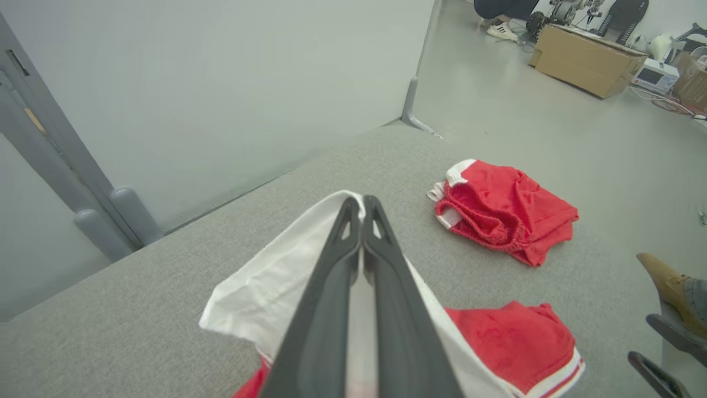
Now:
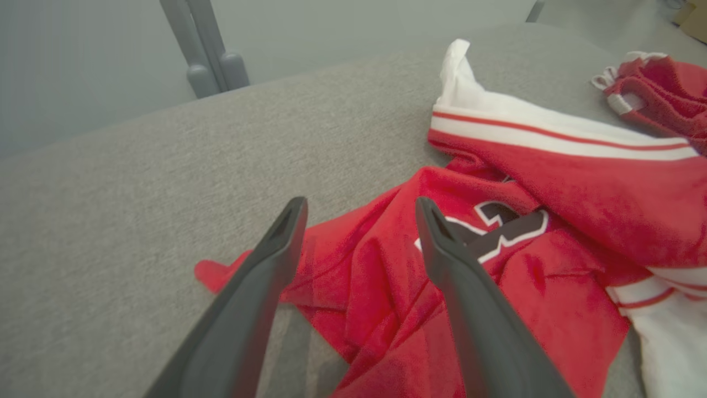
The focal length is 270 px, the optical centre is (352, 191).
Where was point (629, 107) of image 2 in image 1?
[449, 224]
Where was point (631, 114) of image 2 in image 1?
[452, 229]
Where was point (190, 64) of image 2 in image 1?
[75, 211]
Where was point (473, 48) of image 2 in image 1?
[334, 179]
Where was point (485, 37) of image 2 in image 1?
[346, 162]
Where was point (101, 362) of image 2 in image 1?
out of view
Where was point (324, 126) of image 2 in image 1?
[191, 315]
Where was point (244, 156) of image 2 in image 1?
[114, 372]
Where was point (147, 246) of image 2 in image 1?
out of view
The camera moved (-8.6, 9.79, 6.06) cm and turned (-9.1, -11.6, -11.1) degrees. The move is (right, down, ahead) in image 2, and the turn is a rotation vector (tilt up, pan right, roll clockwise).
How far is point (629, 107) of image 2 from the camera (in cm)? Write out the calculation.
In image 1: (449, 224)
Lens distortion: too large to triangulate
Depth by eye ≈ 24.0 cm
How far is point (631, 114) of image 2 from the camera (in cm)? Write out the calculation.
In image 1: (452, 229)
Lens distortion: too large to triangulate
Depth by eye ≈ 24.2 cm
